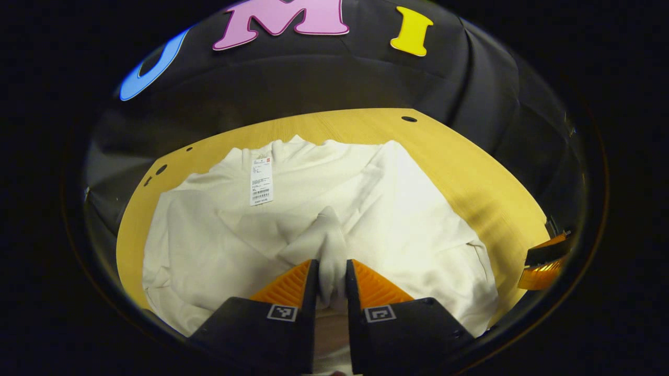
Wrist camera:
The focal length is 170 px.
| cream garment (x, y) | [407, 219] |
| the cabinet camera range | Cabinet not found. |
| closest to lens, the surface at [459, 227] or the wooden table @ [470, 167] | The surface at [459, 227]. |
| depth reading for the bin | Can't see any bin. |
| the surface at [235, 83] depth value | 0.305 metres. |
